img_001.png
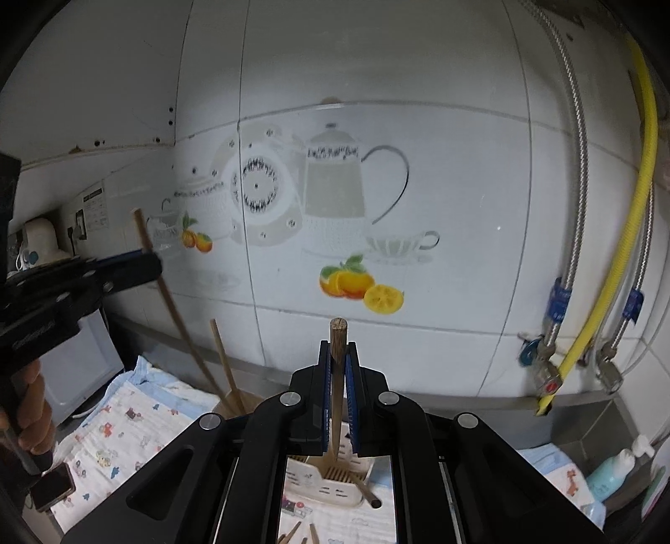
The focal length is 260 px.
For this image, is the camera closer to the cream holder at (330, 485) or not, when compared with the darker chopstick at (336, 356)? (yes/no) No.
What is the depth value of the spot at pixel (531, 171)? Its depth is about 18.9 centimeters.
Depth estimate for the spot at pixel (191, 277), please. The camera is 37.0 centimeters from the spot at pixel (191, 277).
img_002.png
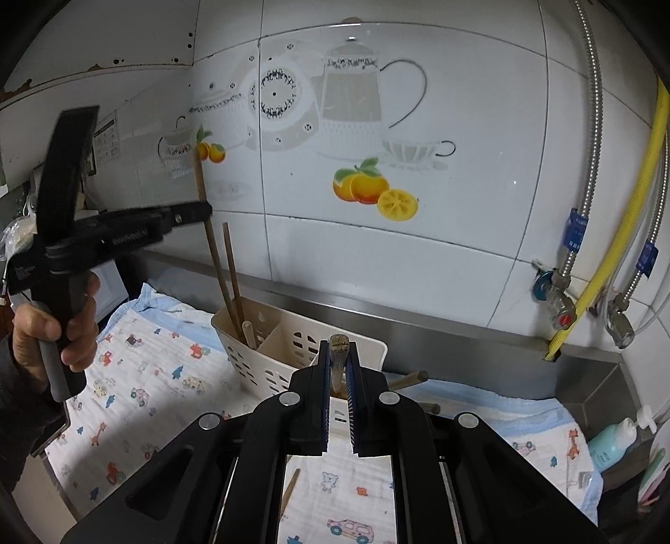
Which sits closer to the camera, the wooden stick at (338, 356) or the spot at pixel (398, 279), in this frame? That's the wooden stick at (338, 356).
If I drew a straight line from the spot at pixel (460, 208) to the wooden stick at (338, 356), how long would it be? Around 22.4 centimeters, point to point.
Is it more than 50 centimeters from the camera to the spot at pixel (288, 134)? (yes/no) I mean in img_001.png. No.
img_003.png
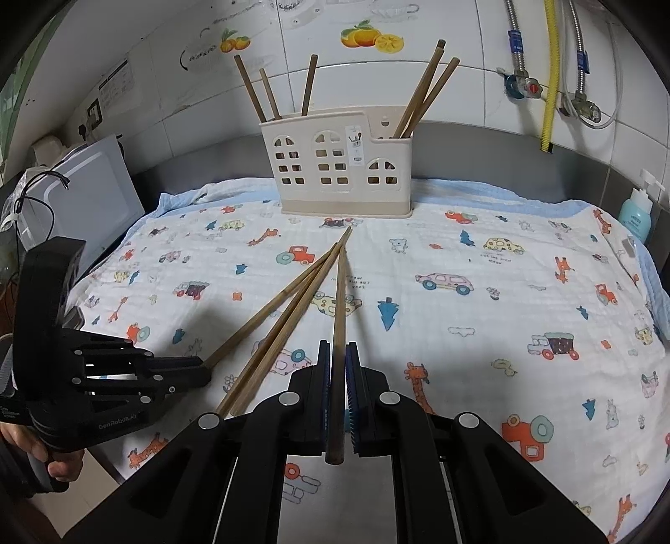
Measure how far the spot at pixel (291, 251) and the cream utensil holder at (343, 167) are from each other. 12.3 centimeters
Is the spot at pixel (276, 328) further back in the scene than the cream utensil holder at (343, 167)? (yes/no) No.
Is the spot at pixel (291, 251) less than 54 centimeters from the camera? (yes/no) Yes.
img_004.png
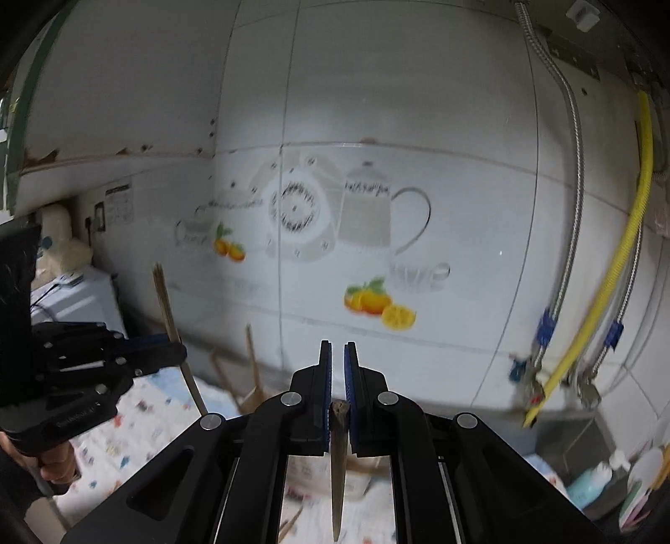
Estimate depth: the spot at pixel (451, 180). It's roughly 26.1 centimeters from the lens.
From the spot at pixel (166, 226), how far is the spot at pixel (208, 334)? Somewhere around 23.4 centimeters.
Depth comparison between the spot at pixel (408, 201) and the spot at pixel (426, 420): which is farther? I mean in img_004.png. The spot at pixel (408, 201).
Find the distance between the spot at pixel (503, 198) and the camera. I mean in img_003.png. About 35.2 centimeters from the camera.
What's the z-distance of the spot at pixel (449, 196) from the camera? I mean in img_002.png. Roughly 24.7 centimeters from the viewpoint.
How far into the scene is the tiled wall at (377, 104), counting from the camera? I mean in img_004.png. The camera is 25.4 centimeters from the tiled wall at (377, 104).
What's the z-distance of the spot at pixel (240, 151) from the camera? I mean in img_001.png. 26.8 centimeters, roughly.
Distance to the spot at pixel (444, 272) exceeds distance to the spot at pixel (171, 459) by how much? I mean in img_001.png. That's about 21.4 centimeters.
